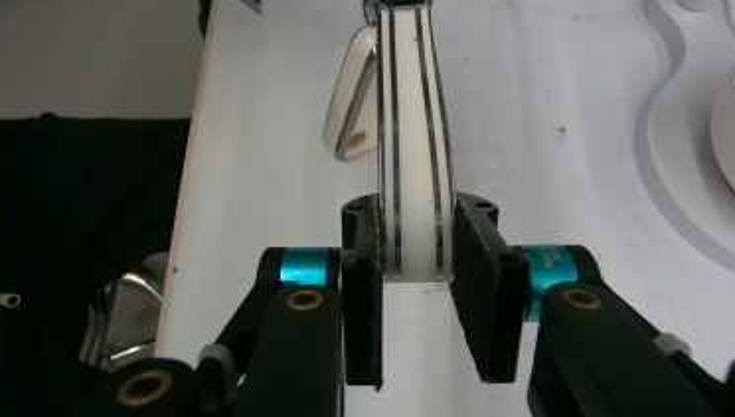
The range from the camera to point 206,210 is 27.4 cm.
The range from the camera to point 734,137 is 23.5 cm.
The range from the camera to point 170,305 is 24.9 cm.
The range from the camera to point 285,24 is 34.3 cm.
